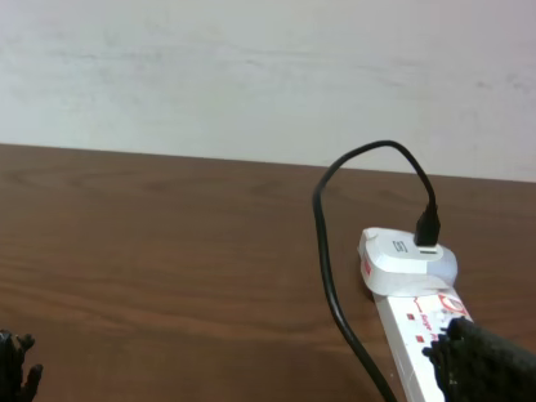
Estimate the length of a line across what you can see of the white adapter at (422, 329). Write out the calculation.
Physical span ≈ 6.4 cm
Endpoints: (388, 341), (468, 313)
Span in pixels = sqrt((468 - 388)^2 + (341 - 313)^2) = 85 px
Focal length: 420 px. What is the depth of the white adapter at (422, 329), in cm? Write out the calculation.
Distance from the camera = focal length * physical span / span in pixels = 420 * 6.4 / 85 = 31.6 cm
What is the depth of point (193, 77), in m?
0.575
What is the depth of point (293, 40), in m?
0.539
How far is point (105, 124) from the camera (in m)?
0.621
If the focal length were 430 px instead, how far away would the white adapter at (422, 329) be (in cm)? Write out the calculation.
Distance from the camera = focal length * physical span / span in pixels = 430 * 6.4 / 85 = 32.4 cm
